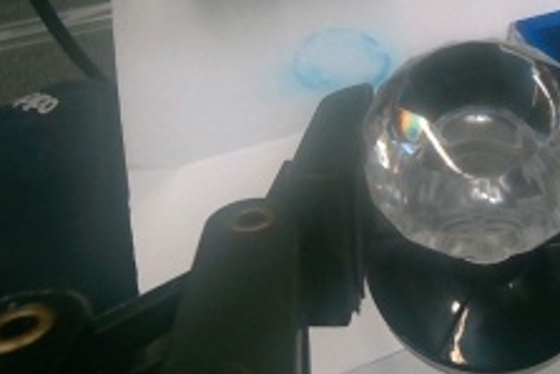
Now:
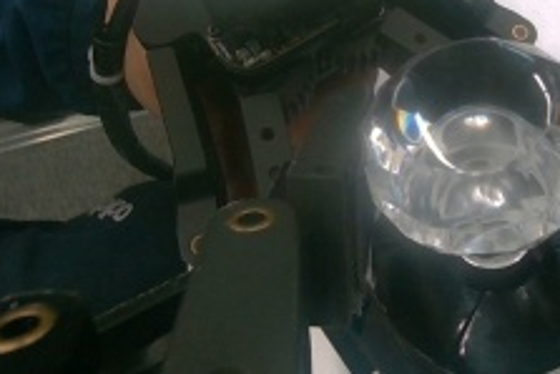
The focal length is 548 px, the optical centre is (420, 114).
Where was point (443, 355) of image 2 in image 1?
moved
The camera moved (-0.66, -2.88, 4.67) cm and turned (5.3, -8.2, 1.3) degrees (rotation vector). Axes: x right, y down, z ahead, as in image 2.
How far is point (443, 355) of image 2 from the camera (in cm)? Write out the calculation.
Same point in image 1: it moved, so can't triangulate
Depth by eye ≈ 8.8 cm
